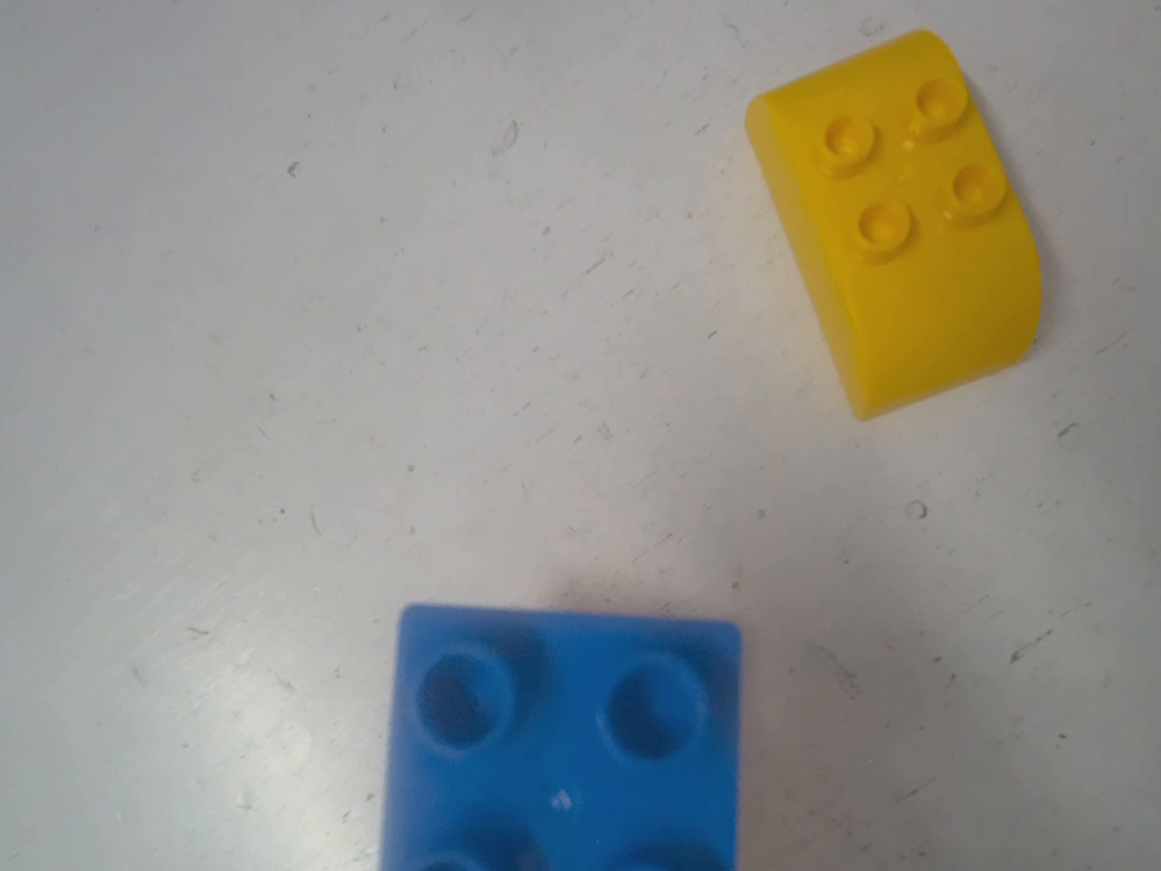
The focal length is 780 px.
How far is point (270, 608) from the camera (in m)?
0.157
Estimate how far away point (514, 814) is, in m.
0.068
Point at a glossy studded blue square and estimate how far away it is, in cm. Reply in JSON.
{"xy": [563, 728], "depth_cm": 6.9}
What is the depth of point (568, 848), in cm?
6.7
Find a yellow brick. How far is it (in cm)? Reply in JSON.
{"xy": [888, 180], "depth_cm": 13.1}
